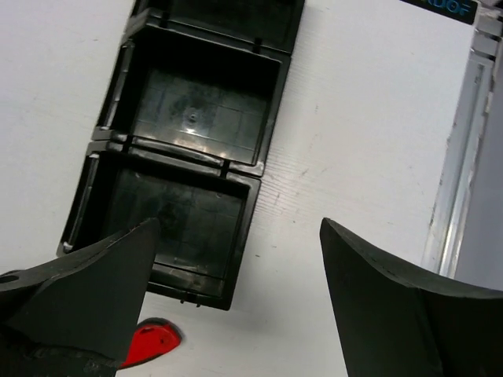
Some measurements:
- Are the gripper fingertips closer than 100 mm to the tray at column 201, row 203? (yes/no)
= No
